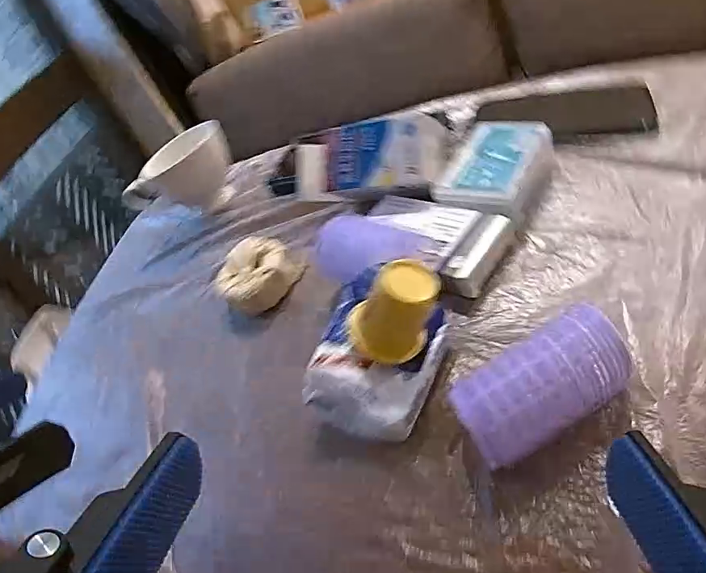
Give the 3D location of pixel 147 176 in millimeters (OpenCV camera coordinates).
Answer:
(-198, -106, 441)

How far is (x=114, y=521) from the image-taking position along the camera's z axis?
76mm

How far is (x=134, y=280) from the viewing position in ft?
1.50

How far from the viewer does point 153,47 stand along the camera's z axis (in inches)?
53.47

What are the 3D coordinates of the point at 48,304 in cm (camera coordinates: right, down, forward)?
(-82.8, 4.0, 116.2)

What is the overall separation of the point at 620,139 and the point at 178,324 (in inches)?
13.81

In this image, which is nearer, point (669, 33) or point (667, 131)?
point (667, 131)

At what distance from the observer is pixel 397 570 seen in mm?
180

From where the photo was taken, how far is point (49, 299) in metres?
1.18

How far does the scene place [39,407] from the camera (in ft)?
1.29

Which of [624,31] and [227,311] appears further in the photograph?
[624,31]

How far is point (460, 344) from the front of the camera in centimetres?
24.3

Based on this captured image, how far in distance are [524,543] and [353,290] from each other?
14.7 centimetres

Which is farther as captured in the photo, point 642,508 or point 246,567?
point 246,567

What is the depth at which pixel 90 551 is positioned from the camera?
68 mm

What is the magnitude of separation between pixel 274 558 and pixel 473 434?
0.372 ft

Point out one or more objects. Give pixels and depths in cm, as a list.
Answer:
- purple cup (539, 392): 17.8 cm
- yellow cup (397, 311): 21.1 cm
- crumpled white-blue wrapper (367, 389): 22.2 cm

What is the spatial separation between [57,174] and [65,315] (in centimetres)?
51.0
